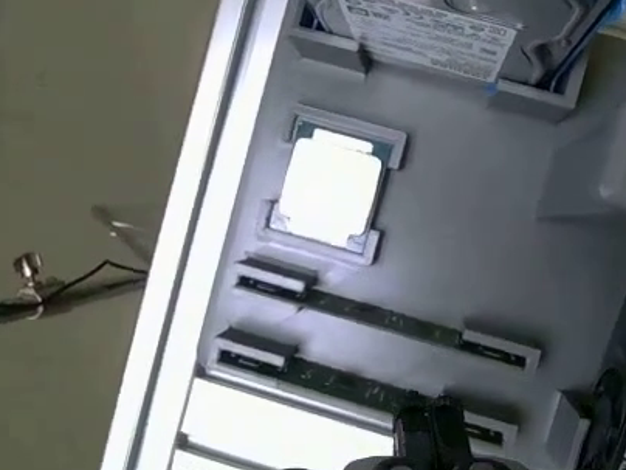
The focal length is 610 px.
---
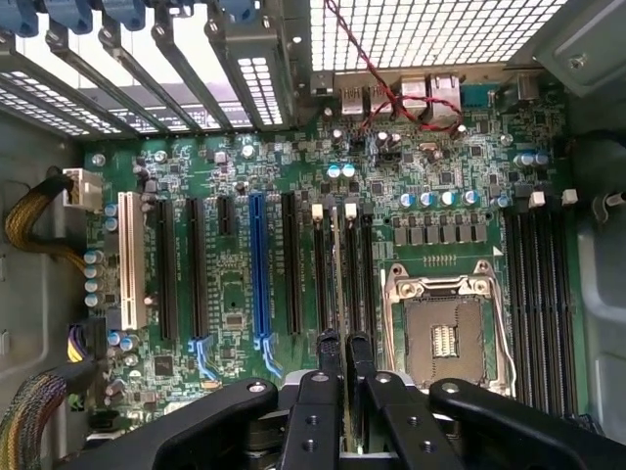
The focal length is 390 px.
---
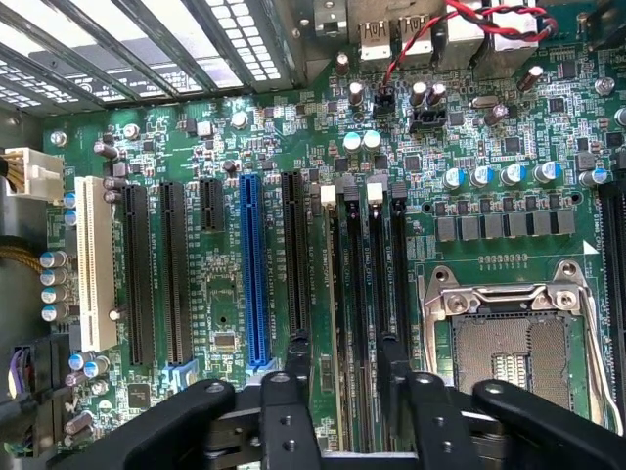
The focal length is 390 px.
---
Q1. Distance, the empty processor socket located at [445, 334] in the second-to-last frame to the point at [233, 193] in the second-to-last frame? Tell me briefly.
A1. ~164 millimetres

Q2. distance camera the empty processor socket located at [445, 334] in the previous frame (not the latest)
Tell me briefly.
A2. 245 millimetres or so.

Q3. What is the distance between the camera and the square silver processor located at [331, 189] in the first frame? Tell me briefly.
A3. Around 284 millimetres.

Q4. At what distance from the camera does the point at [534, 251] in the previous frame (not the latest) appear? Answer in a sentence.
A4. The depth is 245 millimetres.

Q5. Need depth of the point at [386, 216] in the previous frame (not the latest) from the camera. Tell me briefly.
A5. Approximately 251 millimetres.

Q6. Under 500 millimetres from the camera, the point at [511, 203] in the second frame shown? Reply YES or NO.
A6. YES

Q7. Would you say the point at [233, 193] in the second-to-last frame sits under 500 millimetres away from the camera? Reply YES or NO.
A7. YES

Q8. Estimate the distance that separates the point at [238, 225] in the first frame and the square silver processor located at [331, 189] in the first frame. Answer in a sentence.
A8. My estimate is 55 millimetres.

